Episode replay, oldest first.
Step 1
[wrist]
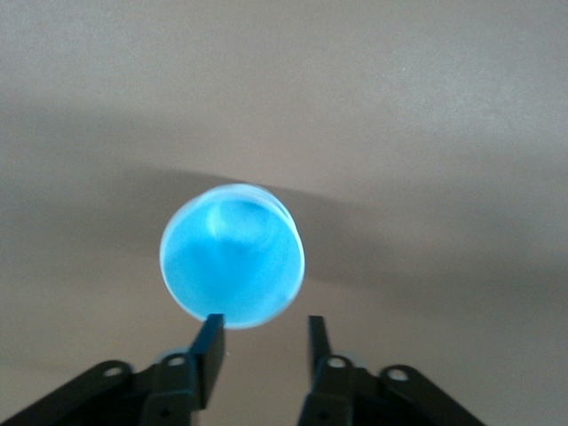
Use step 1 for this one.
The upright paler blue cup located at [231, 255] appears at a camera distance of 0.28m.
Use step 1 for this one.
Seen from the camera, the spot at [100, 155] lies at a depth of 0.28m.
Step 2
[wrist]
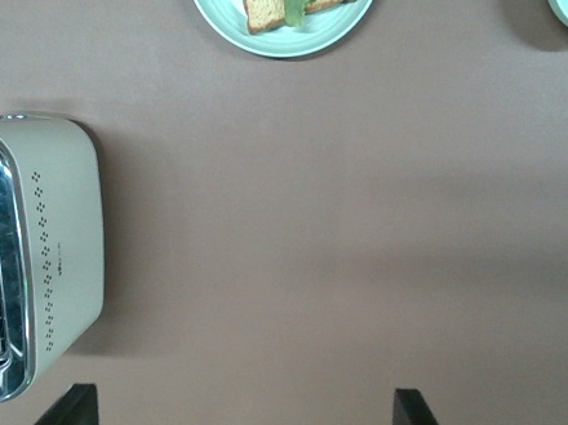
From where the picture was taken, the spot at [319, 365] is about 0.60m away.
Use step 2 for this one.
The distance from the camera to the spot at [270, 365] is 0.61m.
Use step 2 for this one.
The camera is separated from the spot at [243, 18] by 0.52m.
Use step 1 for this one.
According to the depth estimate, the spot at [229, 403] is 0.35m from the camera.
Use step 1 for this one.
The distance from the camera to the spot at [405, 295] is 0.32m.
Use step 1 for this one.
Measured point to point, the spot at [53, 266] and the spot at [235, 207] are 0.18m apart.
